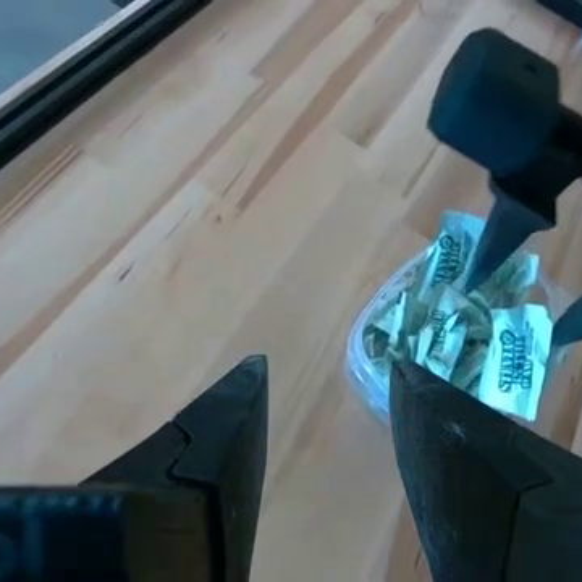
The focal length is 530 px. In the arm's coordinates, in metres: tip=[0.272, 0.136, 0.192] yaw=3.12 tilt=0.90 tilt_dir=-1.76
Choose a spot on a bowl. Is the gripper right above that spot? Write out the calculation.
Bowl: at (374, 348)
Going straight down, the gripper lands at: (233, 519)
Error right in the picture ≈ 0.068 m
Error up in the picture ≈ 0.084 m
Picture right, in the arm's axes = (cos(yaw), sin(yaw)) = (cos(3.12), sin(3.12)) = (-1.000, 0.022)
Picture up, in the arm's axes = (-sin(yaw), cos(yaw)) = (-0.022, -1.000)
Move = error right × picture right + error up × picture up = 0.068 × (-1.000, 0.022) + 0.084 × (-0.022, -1.000) = (-0.070, -0.083) m
Target = tip + move = (0.272, 0.136) + (-0.070, -0.083) = (0.202, 0.053) m
Length of the move = √((-0.070)² + (-0.083)²) = 0.109 m
Lined up (within 0.02 m)? 0.109 ≥ 0.02, so no
